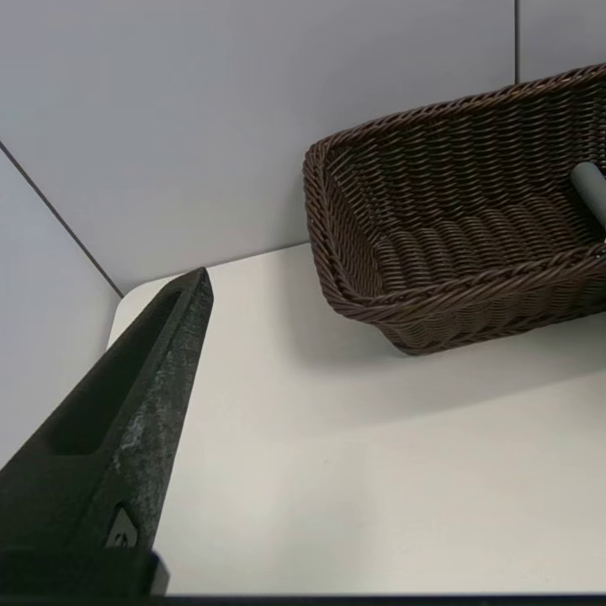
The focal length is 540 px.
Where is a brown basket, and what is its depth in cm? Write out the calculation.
Location: (465, 259)
Edges: (509, 87), (566, 320)
Size in the image = √((566 − 509)² + (320 − 87)²) = 240 px
Physical size ≈ 18.9 cm
Depth = focal length × physical size ÷ size in the image = 540 × 18.9 ÷ 240 = 42.5 cm
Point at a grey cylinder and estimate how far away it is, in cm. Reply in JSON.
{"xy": [589, 179], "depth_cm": 44.3}
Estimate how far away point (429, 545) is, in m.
0.319
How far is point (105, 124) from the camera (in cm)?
41.5
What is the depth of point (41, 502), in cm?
6.5
